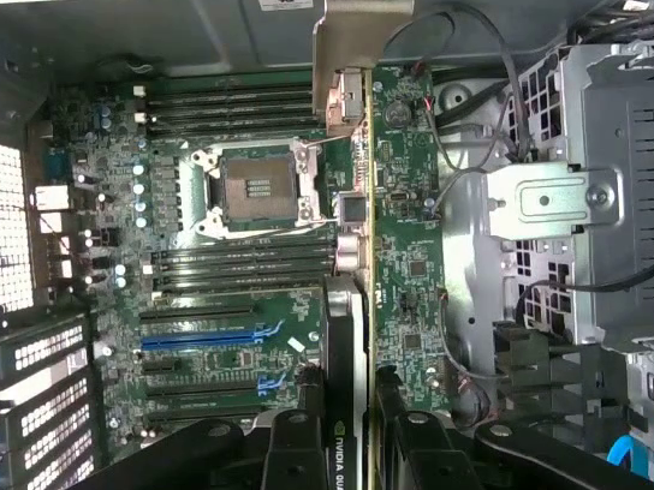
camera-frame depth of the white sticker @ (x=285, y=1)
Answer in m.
0.264

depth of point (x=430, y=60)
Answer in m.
0.371

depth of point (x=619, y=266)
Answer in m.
0.307

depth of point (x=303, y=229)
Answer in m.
0.374

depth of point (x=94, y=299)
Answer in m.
0.374

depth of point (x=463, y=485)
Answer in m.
0.080

